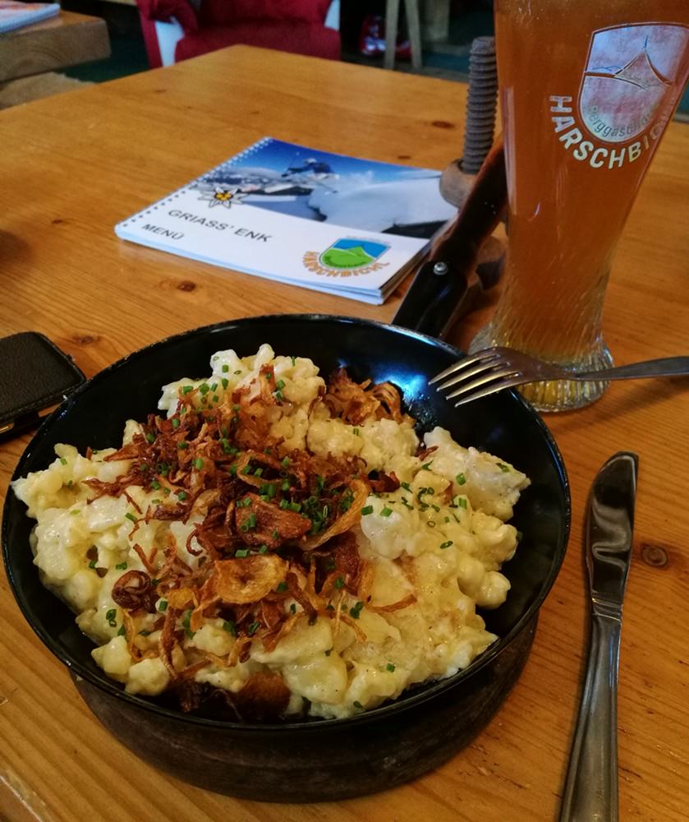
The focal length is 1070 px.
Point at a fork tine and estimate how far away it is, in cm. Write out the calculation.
Location: (466, 362)
Opposite edges: (429, 380), (497, 351)
Apparent size = √((497 − 429)² + (380 − 351)²) = 74 px
Physical size ≈ 3.2 cm
Depth = focal length × physical size / apparent size = 1070 × 3.2 / 74 = 46.3 cm
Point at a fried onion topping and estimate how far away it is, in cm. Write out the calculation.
Location: (245, 531)
Opposite edges: (183, 708), (338, 371)
Apparent size = √((338 − 183)² + (708 − 371)²) = 371 px
Physical size ≈ 13.9 cm
Depth = focal length × physical size / apparent size = 1070 × 13.9 / 371 = 40.1 cm
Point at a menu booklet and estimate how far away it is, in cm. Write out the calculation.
Location: (302, 219)
Opposite edges: (115, 226), (445, 221)
Apparent size = √((445 − 115)² + (226 − 221)²) = 330 px
Physical size ≈ 20.1 cm
Depth = focal length × physical size / apparent size = 1070 × 20.1 / 330 = 65.2 cm
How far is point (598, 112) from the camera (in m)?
0.433
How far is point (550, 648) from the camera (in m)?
0.408
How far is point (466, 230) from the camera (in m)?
0.524
